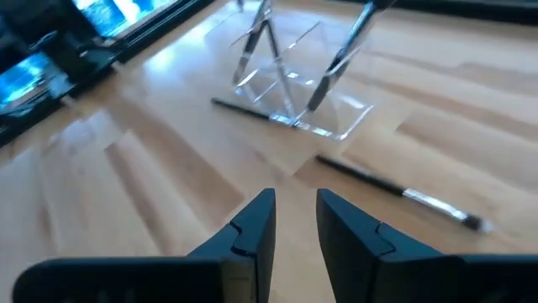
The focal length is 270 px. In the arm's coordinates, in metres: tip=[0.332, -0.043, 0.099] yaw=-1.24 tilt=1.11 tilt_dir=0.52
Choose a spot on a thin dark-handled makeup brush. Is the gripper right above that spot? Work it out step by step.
Thin dark-handled makeup brush: pixel (472, 221)
Going straight down, the gripper lands at: (346, 276)
Error right in the image ~ 0.087 m
Error up in the image ~ 0.024 m
Image right, in the arm's axes = (cos(yaw), sin(yaw)) = (cos(-1.24), sin(-1.24)) = (0.325, -0.946)
Image up, in the arm's axes = (-sin(yaw), cos(yaw)) = (0.946, 0.325)
Move = error right * image right + error up * image up = 0.087 * (0.325, -0.946) + 0.024 * (0.946, 0.325) = (0.051, -0.075) m
Target = tip + move = (0.332, -0.043) + (0.051, -0.075) = (0.383, -0.118) m
Length of the move = sqrt(0.051**2 + (-0.075)**2) = 0.091 m
Lined up (within 0.02 m)? 0.091 >= 0.02, so no
